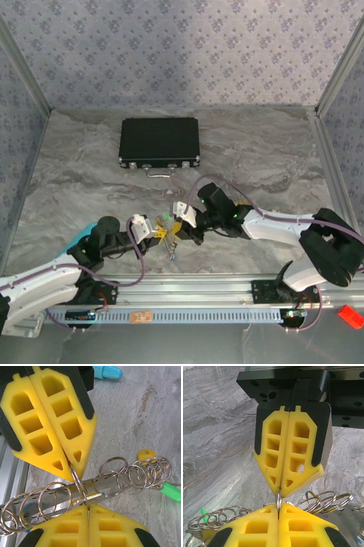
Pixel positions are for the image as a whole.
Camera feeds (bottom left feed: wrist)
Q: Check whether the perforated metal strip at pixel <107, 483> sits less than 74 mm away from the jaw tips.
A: yes
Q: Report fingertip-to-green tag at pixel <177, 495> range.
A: roughly 109 mm
